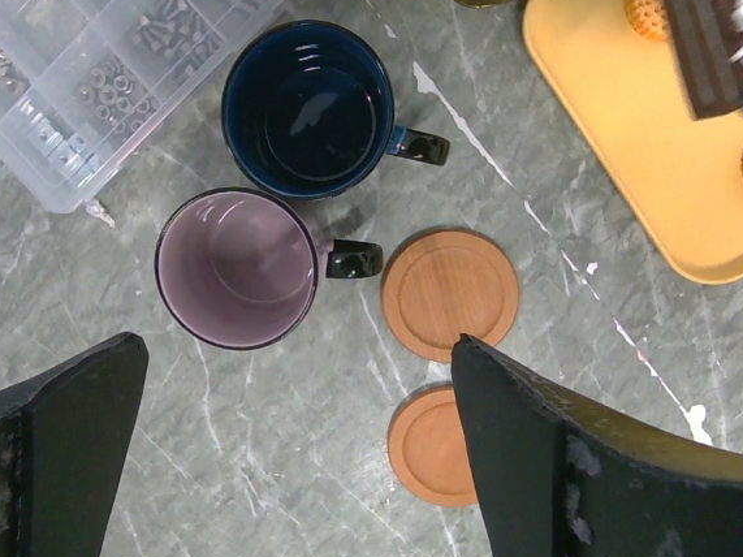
(1) After the wrist spins the camera 180 degrees about its viewing axis, where does the mauve mug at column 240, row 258 appear, left or right?
Solution: right
(2) A puck slides from the mauve mug horizontally toward the left border of the image. Will it go over the image's central vertical line?
Solution: no
